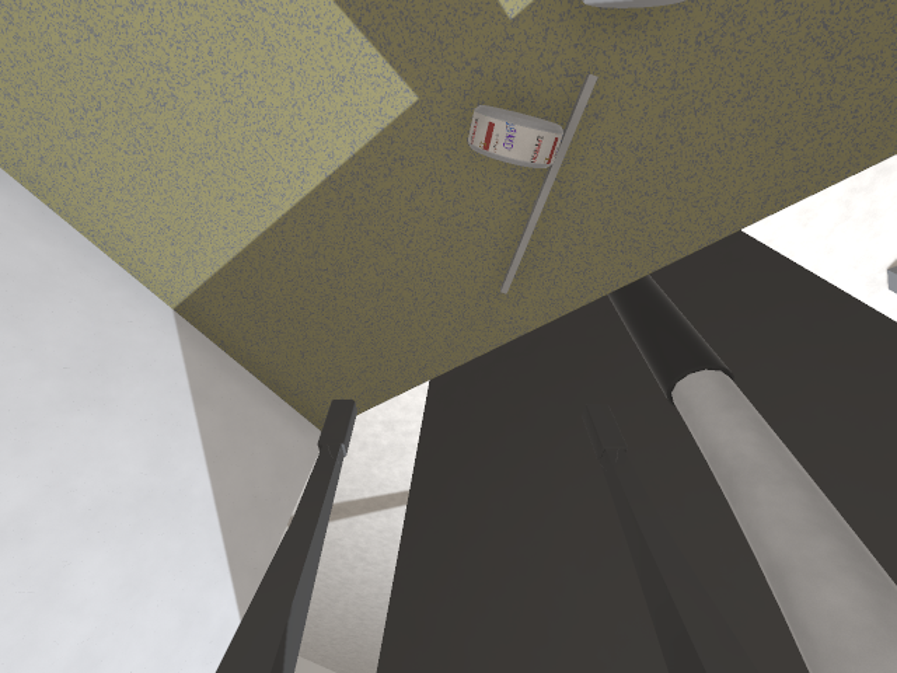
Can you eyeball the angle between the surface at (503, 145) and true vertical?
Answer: approximately 75°
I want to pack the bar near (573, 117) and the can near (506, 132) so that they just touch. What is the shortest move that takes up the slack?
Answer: approximately 1.6 cm
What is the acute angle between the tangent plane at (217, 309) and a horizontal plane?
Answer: approximately 0°
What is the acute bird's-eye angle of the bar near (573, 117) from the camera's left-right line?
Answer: approximately 75°
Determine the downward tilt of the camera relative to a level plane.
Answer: approximately 55°
